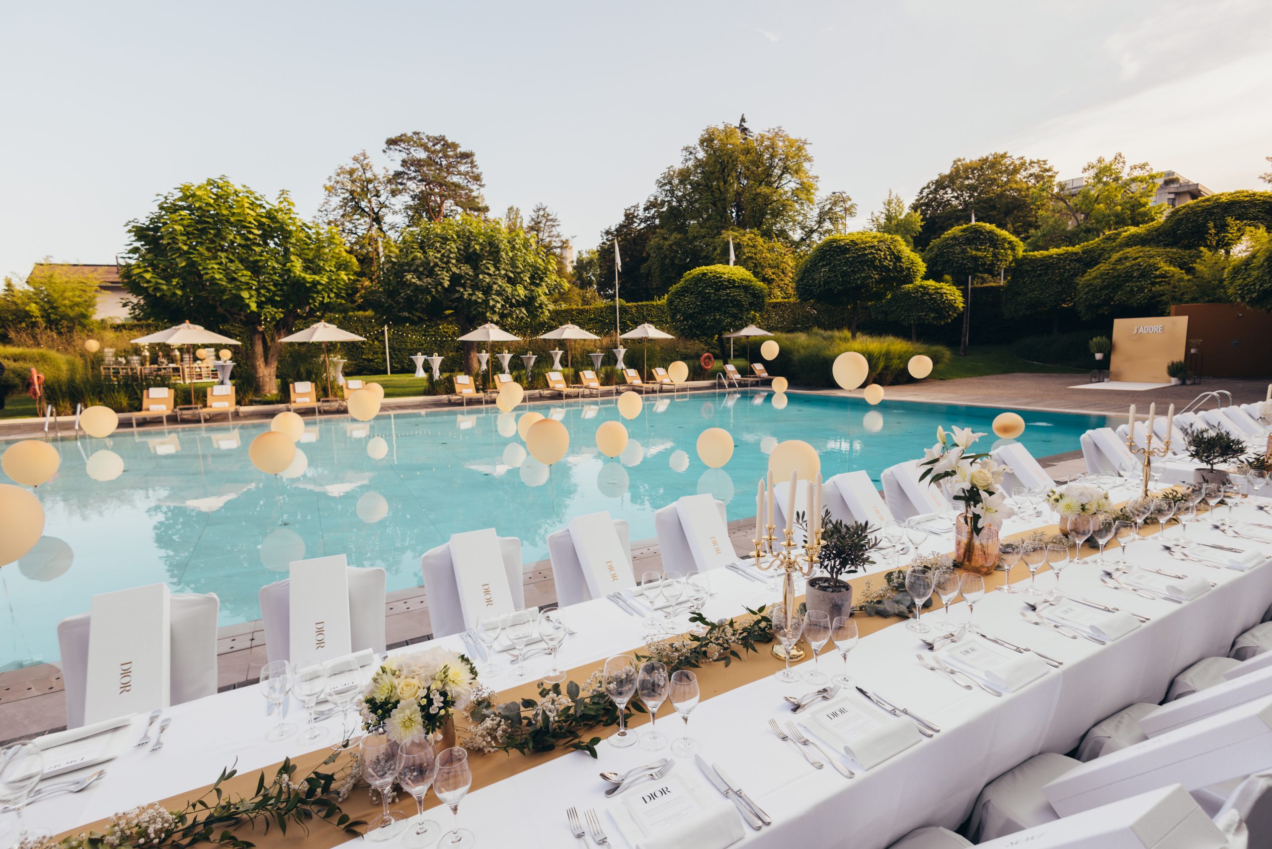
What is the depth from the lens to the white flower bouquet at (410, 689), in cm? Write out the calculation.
Edges: (359, 696), (471, 696)
Real size parallel to the image plane ~ 26.4 cm
Size in pixels = 471 - 359 = 112 px
Focal length ~ 600 px
Distance from the camera = focal length * real size / size in pixels = 600 * 26.4 / 112 = 141.4 cm
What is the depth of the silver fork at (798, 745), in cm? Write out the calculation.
Edges: (768, 721), (822, 768)
Real size parallel to the image plane ~ 19.6 cm
Size in pixels = sqrt((822 - 768)**2 + (768 - 721)**2) = 72 px
Distance from the camera = focal length * real size / size in pixels = 600 * 19.6 / 72 = 163.3 cm
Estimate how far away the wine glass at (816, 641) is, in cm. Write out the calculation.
Edges: (817, 610), (817, 684)
Real size parallel to the image plane ~ 22.9 cm
Size in pixels = 684 - 610 = 74 px
Distance from the camera = focal length * real size / size in pixels = 600 * 22.9 / 74 = 185.7 cm
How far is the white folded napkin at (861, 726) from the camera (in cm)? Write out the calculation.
Edges: (802, 722), (921, 738)
Real size parallel to the image plane ~ 32.3 cm
Size in pixels = sqrt((921 - 802)**2 + (738 - 722)**2) = 120 px
Distance from the camera = focal length * real size / size in pixels = 600 * 32.3 / 120 = 161.5 cm
